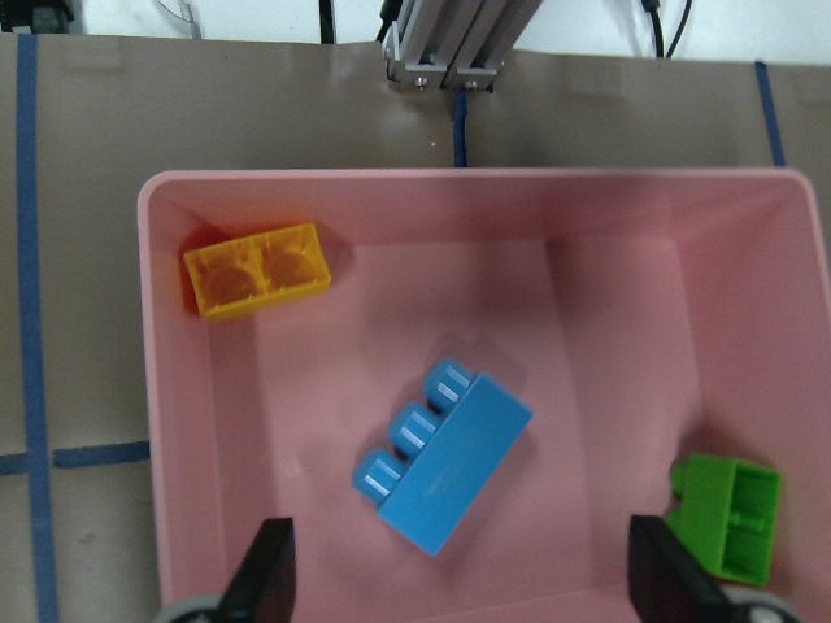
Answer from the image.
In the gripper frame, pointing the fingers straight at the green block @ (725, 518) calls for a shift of 154 mm to the right and 74 mm down.
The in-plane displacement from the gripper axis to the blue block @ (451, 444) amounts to 4 mm to the right and 31 mm down.
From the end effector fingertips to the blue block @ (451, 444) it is 163 mm.
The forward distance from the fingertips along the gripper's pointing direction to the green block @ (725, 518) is 163 mm.
